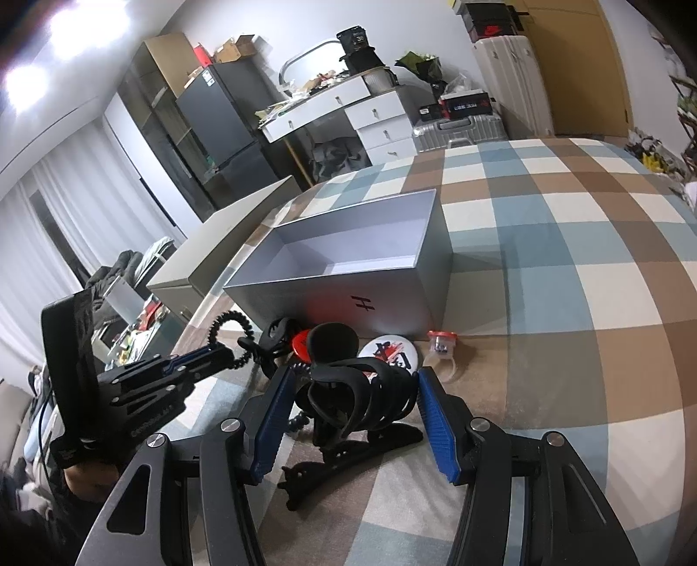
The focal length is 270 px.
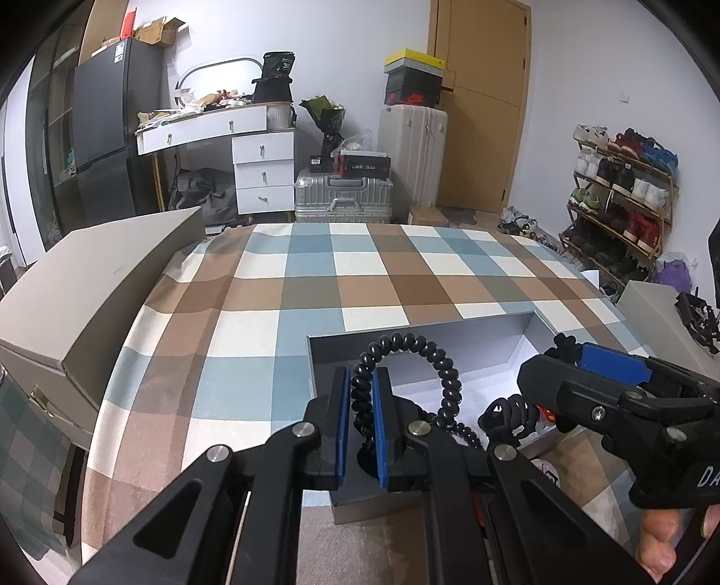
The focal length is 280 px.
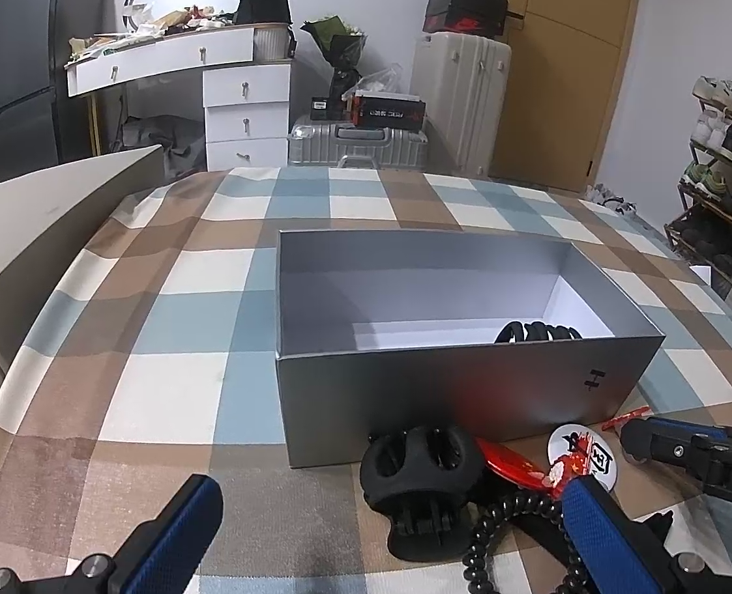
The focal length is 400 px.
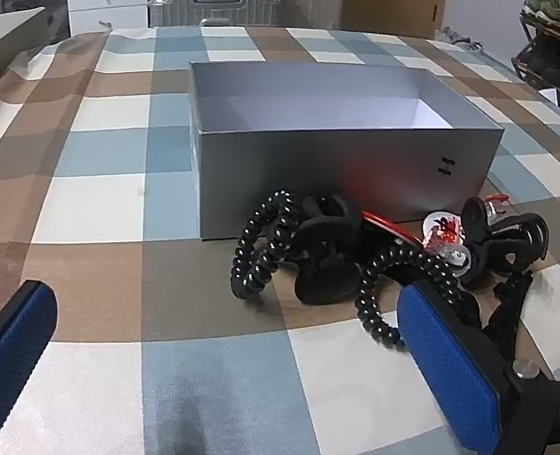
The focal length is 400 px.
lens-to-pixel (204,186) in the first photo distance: 209.2 centimetres.
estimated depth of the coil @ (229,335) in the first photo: 29.1 centimetres.
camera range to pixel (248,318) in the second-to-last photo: 24.4 centimetres.
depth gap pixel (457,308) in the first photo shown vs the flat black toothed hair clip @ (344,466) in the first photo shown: 5.6 centimetres.
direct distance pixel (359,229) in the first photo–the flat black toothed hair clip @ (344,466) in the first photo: 19.4 centimetres.
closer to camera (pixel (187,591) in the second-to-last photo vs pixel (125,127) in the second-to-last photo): Pixel (187,591) in the second-to-last photo.
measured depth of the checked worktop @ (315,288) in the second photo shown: 30.9 centimetres.
